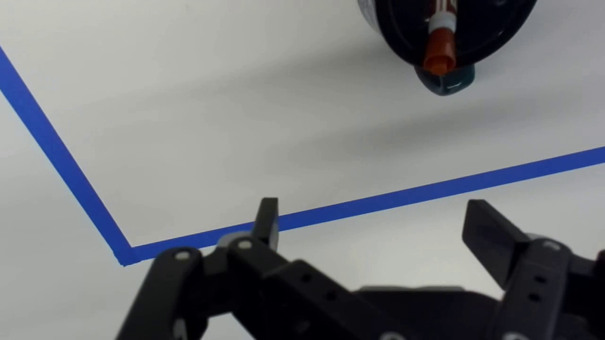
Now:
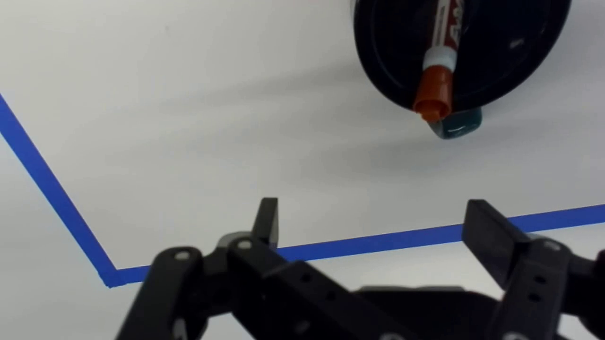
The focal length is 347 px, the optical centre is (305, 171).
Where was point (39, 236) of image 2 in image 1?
[56, 221]
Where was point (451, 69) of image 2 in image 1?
[452, 30]
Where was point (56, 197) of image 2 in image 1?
[74, 179]
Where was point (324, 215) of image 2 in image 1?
[331, 179]
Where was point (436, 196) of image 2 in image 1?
[430, 156]
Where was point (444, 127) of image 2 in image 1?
[443, 84]
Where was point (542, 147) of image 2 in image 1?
[519, 105]
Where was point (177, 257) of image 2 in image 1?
on the gripper
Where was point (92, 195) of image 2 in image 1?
[110, 175]
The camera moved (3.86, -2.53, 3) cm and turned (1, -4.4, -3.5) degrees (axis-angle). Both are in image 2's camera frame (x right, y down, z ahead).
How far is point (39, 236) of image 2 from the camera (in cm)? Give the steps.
Match in image 1: (56, 221)
Lens distortion: small
Corrected for the turn = (56, 221) rotated by (-1, 4.4, 3.5) degrees = (91, 211)
Parallax in x = 91 − 39 = 52 px
Pixels from centre = 91 − 305 = -214 px
Depth = (focal length × move right − pixels from centre × move ahead) / parallax = (347 × 3.86 − (-214) × 3) / 52 = (1339.42 − (-642)) / 52 = 1981.42 / 52 = 38.1 cm
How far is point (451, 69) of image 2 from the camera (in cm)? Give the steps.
Match in image 1: (452, 30)
Lens distortion: small
Corrected for the turn = (452, 30) rotated by (-1, 4.4, 3.5) degrees = (492, 42)
Parallax in x = 492 − 451 = 41 px
Pixels from centre = 492 − 305 = 187 px
Depth = (focal length × move right − pixels from centre × move ahead) / parallax = (347 × 3.86 − 187 × 3) / 41 = (1339.42 − 561) / 41 = 778.42 / 41 = 19.0 cm
